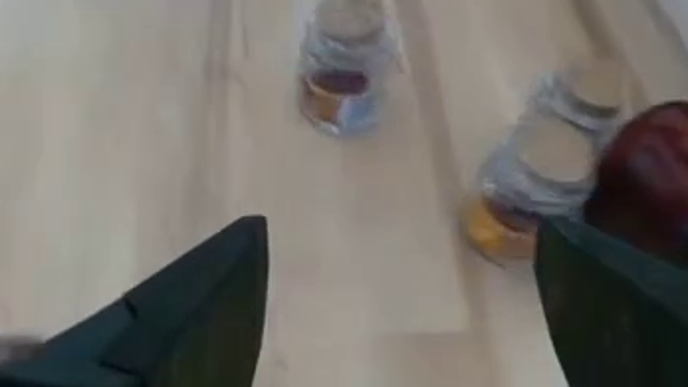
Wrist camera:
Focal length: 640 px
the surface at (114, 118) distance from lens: 0.29 meters.
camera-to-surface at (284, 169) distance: 0.29 meters.
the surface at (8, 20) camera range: 0.32 meters.
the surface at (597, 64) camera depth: 0.27 meters.
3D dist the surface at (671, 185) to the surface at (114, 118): 0.23 meters.
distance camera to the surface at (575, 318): 0.09 meters.
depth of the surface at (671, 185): 0.23 meters.
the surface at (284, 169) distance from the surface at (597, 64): 0.14 meters.
